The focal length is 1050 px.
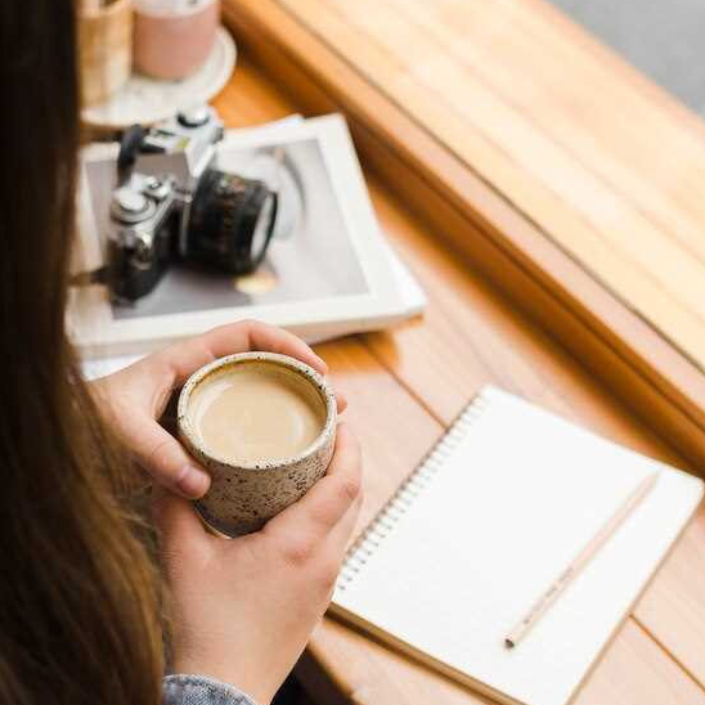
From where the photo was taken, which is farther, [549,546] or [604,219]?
[604,219]

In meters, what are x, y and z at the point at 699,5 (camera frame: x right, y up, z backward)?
(0.32, 0.32, -0.96)

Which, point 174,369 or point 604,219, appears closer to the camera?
point 174,369

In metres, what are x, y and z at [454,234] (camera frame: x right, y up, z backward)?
(0.09, 0.10, -0.92)

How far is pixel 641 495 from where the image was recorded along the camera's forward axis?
750 millimetres

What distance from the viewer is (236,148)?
95 centimetres

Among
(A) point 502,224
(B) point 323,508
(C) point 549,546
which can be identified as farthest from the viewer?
(A) point 502,224

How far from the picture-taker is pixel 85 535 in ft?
1.65

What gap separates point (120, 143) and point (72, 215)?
1.62 feet

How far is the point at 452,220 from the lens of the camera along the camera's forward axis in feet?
3.01

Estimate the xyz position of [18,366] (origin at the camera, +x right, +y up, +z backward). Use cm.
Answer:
(-14, -1, -44)

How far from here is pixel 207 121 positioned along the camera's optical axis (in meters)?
0.92

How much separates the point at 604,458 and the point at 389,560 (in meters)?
0.18

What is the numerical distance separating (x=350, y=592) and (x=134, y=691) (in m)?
0.20

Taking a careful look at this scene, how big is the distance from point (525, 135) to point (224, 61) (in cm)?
31

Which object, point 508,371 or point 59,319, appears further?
point 508,371

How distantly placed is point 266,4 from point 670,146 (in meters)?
0.42

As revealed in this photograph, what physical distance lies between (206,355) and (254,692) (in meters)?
0.22

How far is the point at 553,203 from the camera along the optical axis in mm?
919

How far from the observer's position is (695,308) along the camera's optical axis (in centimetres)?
85

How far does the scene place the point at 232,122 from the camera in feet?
3.34

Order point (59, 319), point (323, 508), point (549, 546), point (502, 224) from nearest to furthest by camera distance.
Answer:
point (59, 319) → point (323, 508) → point (549, 546) → point (502, 224)

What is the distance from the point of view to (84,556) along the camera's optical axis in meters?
0.51
